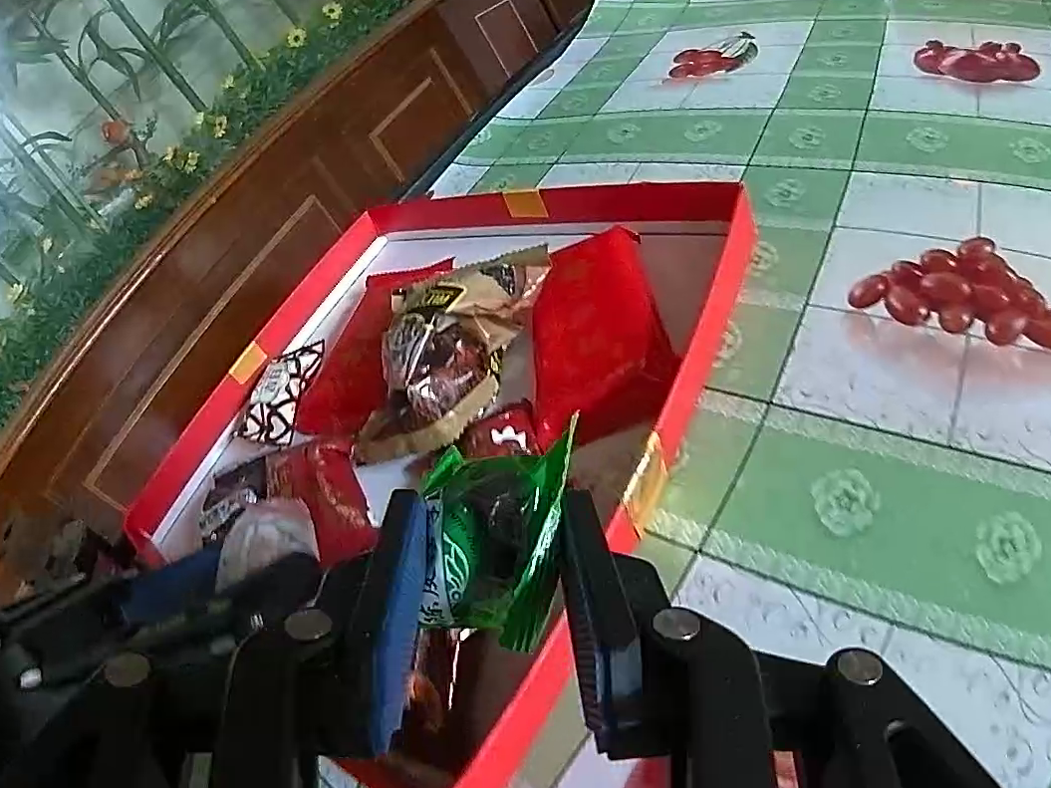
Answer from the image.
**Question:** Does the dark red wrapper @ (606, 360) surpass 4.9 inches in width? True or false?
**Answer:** False

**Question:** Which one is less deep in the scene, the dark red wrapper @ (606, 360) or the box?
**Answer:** dark red wrapper

